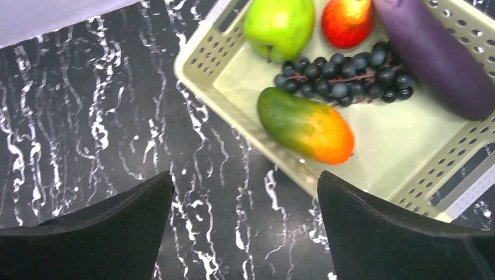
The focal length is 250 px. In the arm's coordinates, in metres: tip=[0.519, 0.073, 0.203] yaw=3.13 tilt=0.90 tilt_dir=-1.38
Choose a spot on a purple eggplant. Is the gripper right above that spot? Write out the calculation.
Purple eggplant: pixel (441, 63)
Spot straight below the gripper: (269, 162)
Gap right in the picture ≈ 0.156 m
Gap up in the picture ≈ 0.091 m
Picture right, in the arm's axes = (cos(yaw), sin(yaw)) = (cos(3.13), sin(3.13)) = (-1.000, 0.012)
Picture up, in the arm's axes = (-sin(yaw), cos(yaw)) = (-0.012, -1.000)
Move = gap right × picture right + gap up × picture up = 0.156 × (-1.000, 0.012) + 0.091 × (-0.012, -1.000) = (-0.157, -0.089) m
Goal = tip + move = (0.519, 0.073) + (-0.157, -0.089) = (0.362, -0.016) m
Distance to move = √((-0.157)² + (-0.089)²) = 0.180 m
Lined up (within 0.02 m)? 0.180 ≥ 0.02, so no
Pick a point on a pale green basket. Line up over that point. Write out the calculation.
Pale green basket: pixel (410, 133)
Spot straight below the gripper: (269, 162)
Gap right in the picture ≈ 0.153 m
Gap up in the picture ≈ 0.029 m
Picture right, in the arm's axes = (cos(yaw), sin(yaw)) = (cos(3.13), sin(3.13)) = (-1.000, 0.012)
Picture up, in the arm's axes = (-sin(yaw), cos(yaw)) = (-0.012, -1.000)
Move = gap right × picture right + gap up × picture up = 0.153 × (-1.000, 0.012) + 0.029 × (-0.012, -1.000) = (-0.153, -0.027) m
Goal = tip + move = (0.519, 0.073) + (-0.153, -0.027) = (0.366, 0.046) m
Distance to move = √((-0.153)² + (-0.027)²) = 0.155 m
Lined up before moving (within 0.02 m)? 0.155 ≥ 0.02, so no
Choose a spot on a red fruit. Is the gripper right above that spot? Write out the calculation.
Red fruit: pixel (348, 17)
Spot straight below the gripper: (269, 162)
Gap right in the picture ≈ 0.076 m
Gap up in the picture ≈ 0.143 m
Picture right, in the arm's axes = (cos(yaw), sin(yaw)) = (cos(3.13), sin(3.13)) = (-1.000, 0.012)
Picture up, in the arm's axes = (-sin(yaw), cos(yaw)) = (-0.012, -1.000)
Move = gap right × picture right + gap up × picture up = 0.076 × (-1.000, 0.012) + 0.143 × (-0.012, -1.000) = (-0.078, -0.142) m
Goal = tip + move = (0.519, 0.073) + (-0.078, -0.142) = (0.441, -0.069) m
Distance to move = √((-0.078)² + (-0.142)²) = 0.162 m
Lined up (within 0.02 m)? 0.162 ≥ 0.02, so no
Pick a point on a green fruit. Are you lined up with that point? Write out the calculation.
Green fruit: pixel (279, 20)
Spot straight below the gripper: (269, 162)
Gap right in the picture ≈ 0.009 m
Gap up in the picture ≈ 0.140 m
Picture right, in the arm's axes = (cos(yaw), sin(yaw)) = (cos(3.13), sin(3.13)) = (-1.000, 0.012)
Picture up, in the arm's axes = (-sin(yaw), cos(yaw)) = (-0.012, -1.000)
Move = gap right × picture right + gap up × picture up = 0.009 × (-1.000, 0.012) + 0.140 × (-0.012, -1.000) = (-0.011, -0.140) m
Goal = tip + move = (0.519, 0.073) + (-0.011, -0.140) = (0.508, -0.067) m
Distance to move = √((-0.011)² + (-0.140)²) = 0.140 m
Lined up (within 0.02 m)? 0.140 ≥ 0.02, so no
